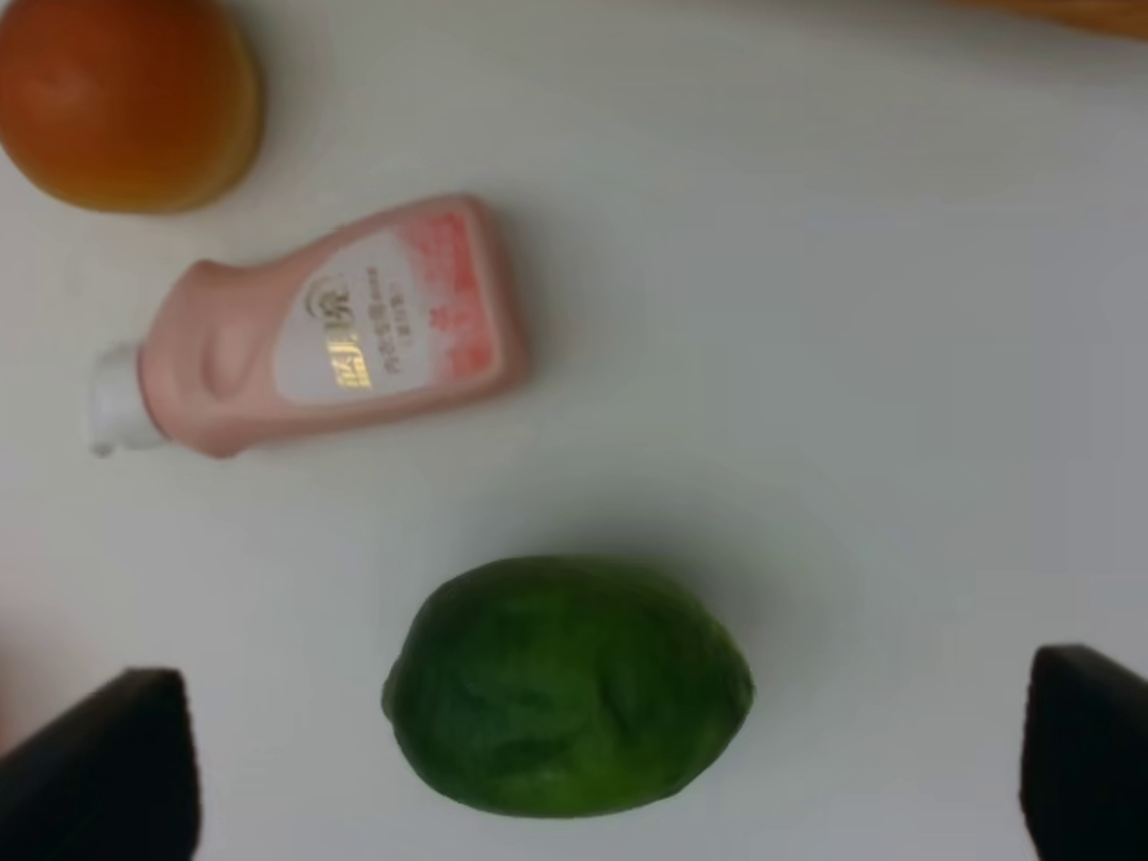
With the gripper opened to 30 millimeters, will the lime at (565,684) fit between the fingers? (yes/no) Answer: no
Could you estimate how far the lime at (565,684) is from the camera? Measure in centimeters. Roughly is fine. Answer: 24 centimeters
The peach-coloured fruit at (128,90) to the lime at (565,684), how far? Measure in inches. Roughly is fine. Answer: 7 inches
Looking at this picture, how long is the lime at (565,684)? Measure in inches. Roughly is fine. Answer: 3 inches
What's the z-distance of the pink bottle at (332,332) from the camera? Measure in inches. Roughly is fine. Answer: 11 inches
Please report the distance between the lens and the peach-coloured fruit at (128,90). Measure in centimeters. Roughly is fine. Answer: 27 centimeters
